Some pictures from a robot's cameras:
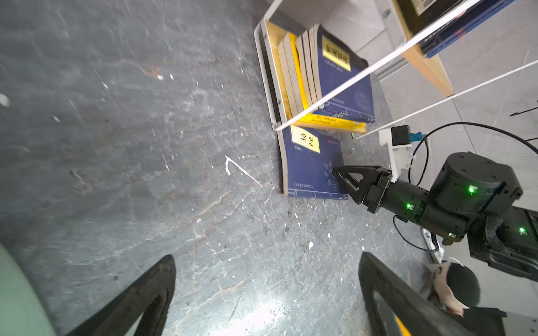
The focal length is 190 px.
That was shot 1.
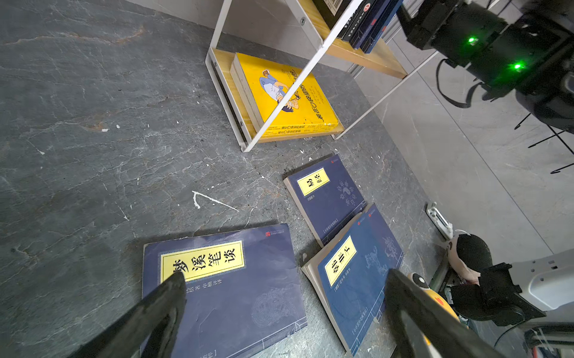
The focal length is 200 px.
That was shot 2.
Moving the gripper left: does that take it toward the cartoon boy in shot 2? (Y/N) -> Y
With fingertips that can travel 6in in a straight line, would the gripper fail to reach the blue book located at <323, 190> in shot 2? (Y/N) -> Y
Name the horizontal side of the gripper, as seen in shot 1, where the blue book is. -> right
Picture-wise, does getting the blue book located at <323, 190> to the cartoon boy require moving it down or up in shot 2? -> up
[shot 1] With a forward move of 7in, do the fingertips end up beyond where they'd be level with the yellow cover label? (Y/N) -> N
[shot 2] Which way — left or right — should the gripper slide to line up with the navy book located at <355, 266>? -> right
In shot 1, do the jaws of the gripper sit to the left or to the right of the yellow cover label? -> left
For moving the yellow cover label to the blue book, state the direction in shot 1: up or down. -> down
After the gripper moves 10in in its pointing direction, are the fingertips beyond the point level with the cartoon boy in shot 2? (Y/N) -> N
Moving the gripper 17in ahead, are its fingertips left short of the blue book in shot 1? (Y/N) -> N
